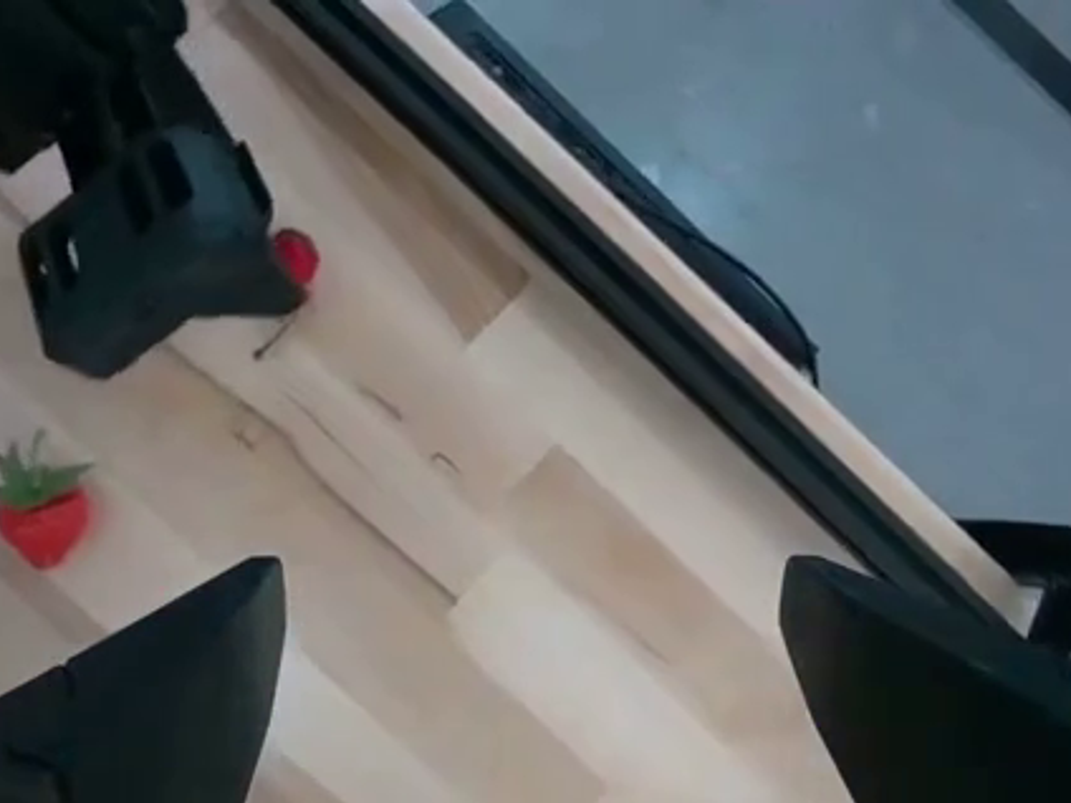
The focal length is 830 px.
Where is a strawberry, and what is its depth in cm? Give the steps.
Position in the image: (41, 501)
Opposite edges: (2, 535), (72, 465)
Size in pixels = √((72 - 2)² + (535 - 465)²) = 99 px
Physical size ≈ 3.5 cm
Distance from the camera = focal length · physical size / size in pixels = 830 · 3.5 / 99 = 29.3 cm
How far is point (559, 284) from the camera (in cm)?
34.9
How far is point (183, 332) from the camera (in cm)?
33.1
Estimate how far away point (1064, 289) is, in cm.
133.1
